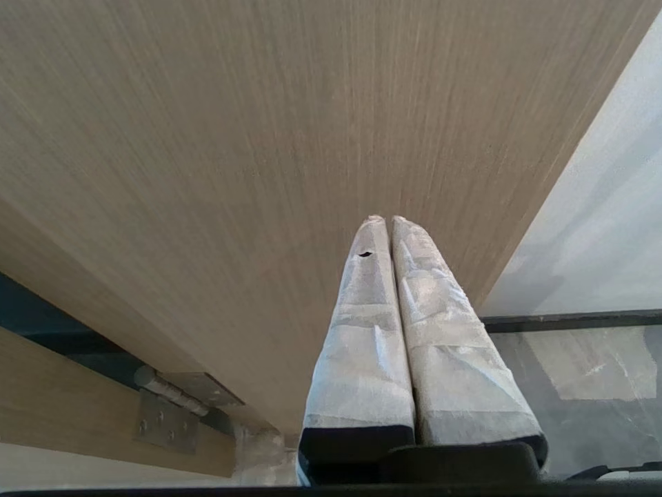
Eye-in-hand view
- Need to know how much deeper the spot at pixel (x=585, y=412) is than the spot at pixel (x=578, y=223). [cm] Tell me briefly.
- 19 cm farther.
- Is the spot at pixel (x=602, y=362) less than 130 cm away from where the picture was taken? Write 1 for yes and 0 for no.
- 1
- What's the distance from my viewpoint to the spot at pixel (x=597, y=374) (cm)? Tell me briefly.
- 69 cm or so.
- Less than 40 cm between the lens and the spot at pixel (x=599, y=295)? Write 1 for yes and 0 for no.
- 0
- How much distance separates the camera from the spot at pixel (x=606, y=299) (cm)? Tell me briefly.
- Close to 67 cm.
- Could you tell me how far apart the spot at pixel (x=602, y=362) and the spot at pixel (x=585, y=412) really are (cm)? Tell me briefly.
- Close to 9 cm.
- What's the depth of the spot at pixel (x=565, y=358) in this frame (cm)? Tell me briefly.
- About 71 cm from the camera.
